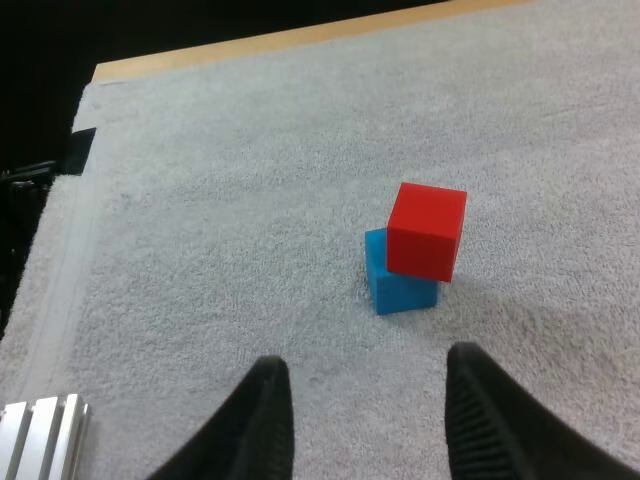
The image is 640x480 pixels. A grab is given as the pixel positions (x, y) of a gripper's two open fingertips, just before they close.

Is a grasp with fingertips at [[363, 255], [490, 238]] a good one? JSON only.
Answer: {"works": true}

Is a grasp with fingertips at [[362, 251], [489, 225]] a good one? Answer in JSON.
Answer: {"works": true}

